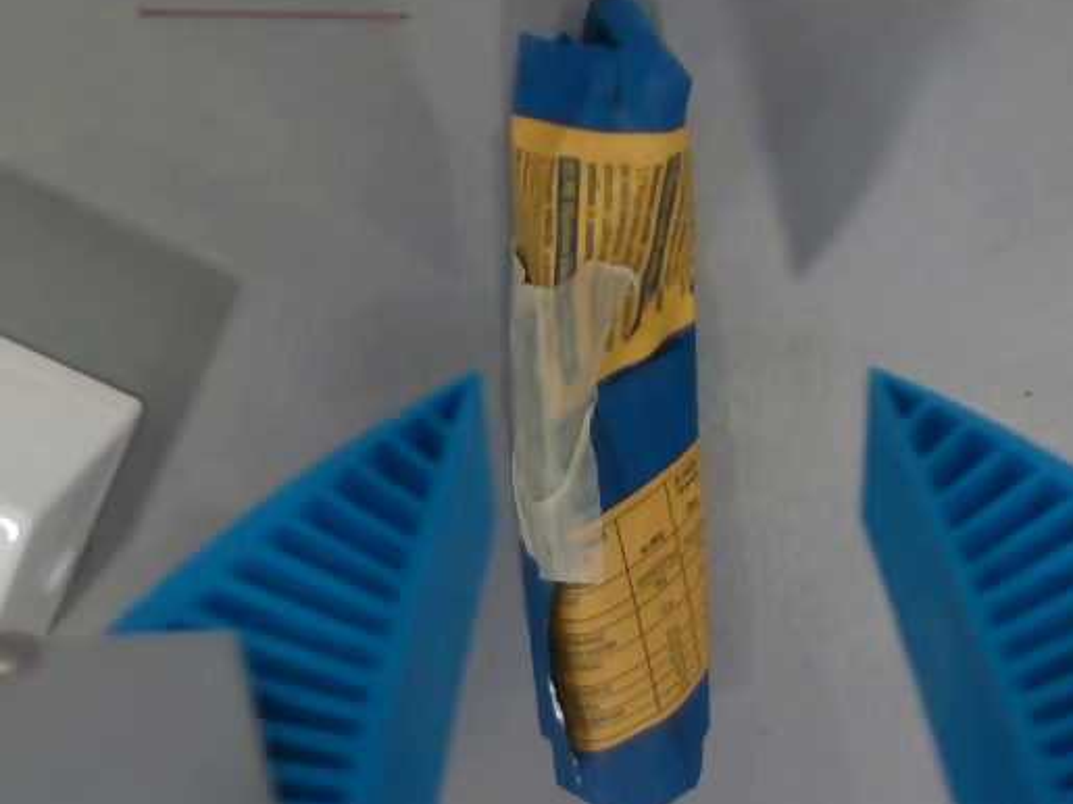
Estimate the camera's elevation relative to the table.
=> 0.222 m
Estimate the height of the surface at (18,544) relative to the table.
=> 0.046 m
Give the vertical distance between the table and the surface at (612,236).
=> 0.030 m
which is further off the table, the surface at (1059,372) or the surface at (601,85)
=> the surface at (601,85)
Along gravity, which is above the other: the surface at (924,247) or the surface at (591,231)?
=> the surface at (591,231)
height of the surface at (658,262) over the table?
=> 0.022 m
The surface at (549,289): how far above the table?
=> 0.032 m
